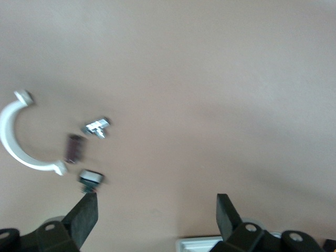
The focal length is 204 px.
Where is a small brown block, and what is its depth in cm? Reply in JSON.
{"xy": [73, 148], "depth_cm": 45.1}
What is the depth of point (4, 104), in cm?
44.1
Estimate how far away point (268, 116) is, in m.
0.458
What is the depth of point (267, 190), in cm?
51.7
